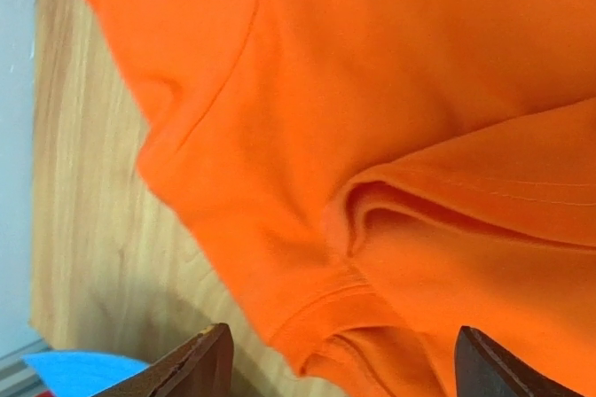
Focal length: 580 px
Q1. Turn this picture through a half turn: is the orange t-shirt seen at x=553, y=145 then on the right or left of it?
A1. left

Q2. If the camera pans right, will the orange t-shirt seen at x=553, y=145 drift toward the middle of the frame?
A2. yes

